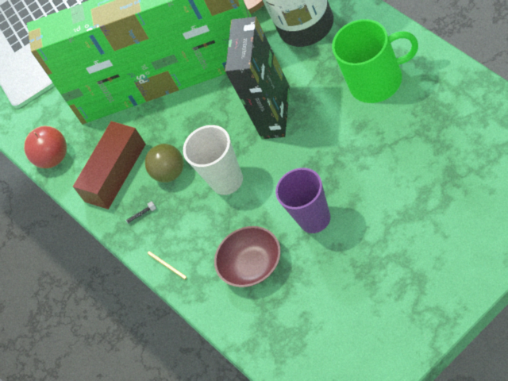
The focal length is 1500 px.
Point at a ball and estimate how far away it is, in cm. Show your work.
Location: (164, 163)
Endpoints: (144, 163), (183, 163)
Size in the image = 183 − 144 = 39 px
Real size ≈ 5.6 cm
Distance from the camera = focal length × real size / size in the image = 1500 × 5.6 / 39 = 215.4 cm
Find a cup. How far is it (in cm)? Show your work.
Location: (304, 199)
Endpoints: (293, 169), (310, 233)
Size in the image = √((310 − 293)² + (233 − 169)²) = 66 px
Real size ≈ 9.4 cm
Distance from the camera = focal length × real size / size in the image = 1500 × 9.4 / 66 = 213.6 cm
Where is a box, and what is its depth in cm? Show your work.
Location: (132, 50)
Endpoints: (47, 75), (246, 6)
Size in the image = √((246 − 47)² + (75 − 6)²) = 211 px
Real size ≈ 30.8 cm
Distance from the camera = focal length × real size / size in the image = 1500 × 30.8 / 211 = 219.0 cm
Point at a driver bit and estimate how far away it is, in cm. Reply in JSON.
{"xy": [167, 265], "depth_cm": 211.3}
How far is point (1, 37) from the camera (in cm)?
243.8
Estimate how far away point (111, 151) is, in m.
2.201
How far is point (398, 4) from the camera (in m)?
3.156
